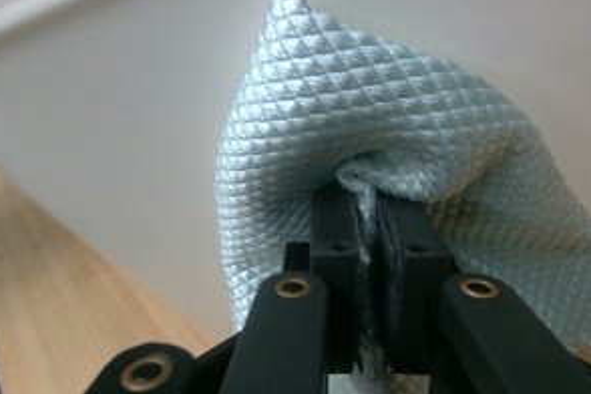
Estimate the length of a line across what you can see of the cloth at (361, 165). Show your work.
True size: about 7.3 cm
Edge pixels: (218, 158), (563, 177)
Apparent size = sqrt((563 - 218)^2 + (177 - 158)^2) = 346 px
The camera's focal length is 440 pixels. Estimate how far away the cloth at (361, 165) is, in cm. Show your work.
Depth = focal length * true size / apparent size = 440 * 7.3 / 346 = 9.3 cm
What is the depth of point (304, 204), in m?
0.099
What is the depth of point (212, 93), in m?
0.116
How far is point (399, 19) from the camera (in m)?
0.088
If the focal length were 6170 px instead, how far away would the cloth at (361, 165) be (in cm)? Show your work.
Depth = focal length * true size / apparent size = 6170 * 7.3 / 346 = 130.2 cm
